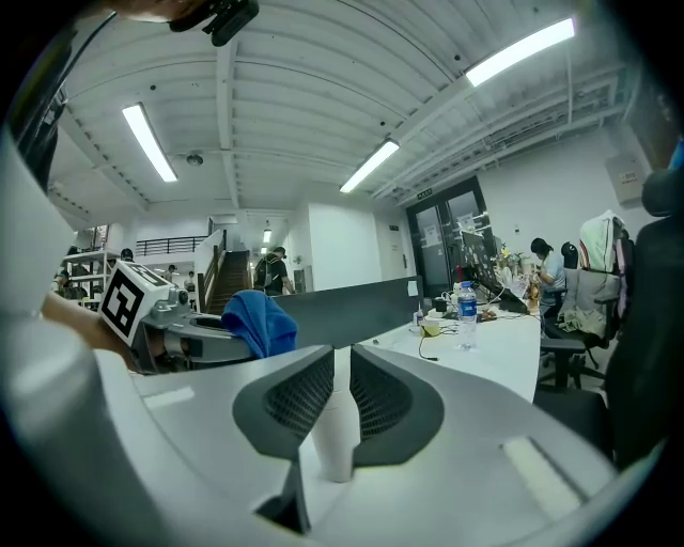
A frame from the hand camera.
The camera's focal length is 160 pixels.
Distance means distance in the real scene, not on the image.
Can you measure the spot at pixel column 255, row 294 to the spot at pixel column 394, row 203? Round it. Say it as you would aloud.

four hundred twenty-eight centimetres

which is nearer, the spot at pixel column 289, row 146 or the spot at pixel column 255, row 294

the spot at pixel column 255, row 294

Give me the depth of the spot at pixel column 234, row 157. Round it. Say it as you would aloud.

one hundred eighty-four centimetres

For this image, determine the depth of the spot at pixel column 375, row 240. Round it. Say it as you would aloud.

three hundred thirty-four centimetres

